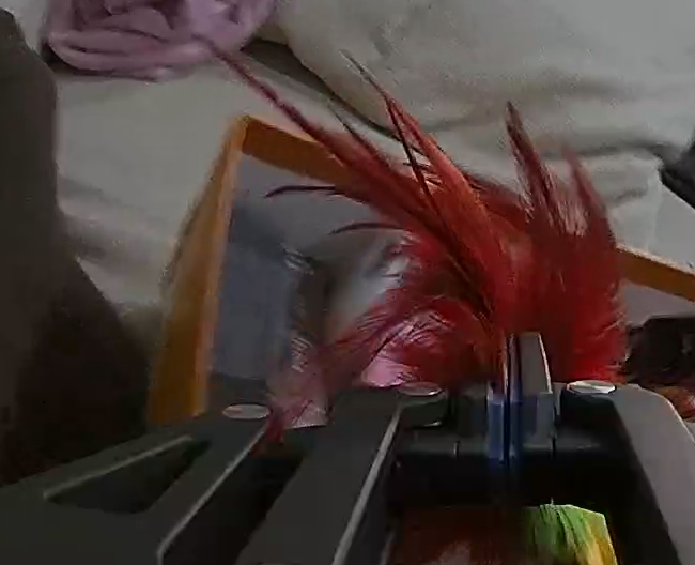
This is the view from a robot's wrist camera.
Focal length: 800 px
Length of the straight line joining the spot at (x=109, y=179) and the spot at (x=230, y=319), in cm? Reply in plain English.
15.7 cm or so.

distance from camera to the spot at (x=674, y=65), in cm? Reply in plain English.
The depth is 51.3 cm.

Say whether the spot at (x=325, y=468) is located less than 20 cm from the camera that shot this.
yes

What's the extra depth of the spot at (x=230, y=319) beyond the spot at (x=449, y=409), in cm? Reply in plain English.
16.1 cm farther.

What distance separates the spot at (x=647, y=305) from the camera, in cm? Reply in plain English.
The depth is 34.7 cm.

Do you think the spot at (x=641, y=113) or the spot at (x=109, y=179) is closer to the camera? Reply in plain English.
The spot at (x=109, y=179), I think.

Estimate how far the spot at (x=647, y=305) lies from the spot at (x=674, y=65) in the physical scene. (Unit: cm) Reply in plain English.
It comes to 25.1 cm.

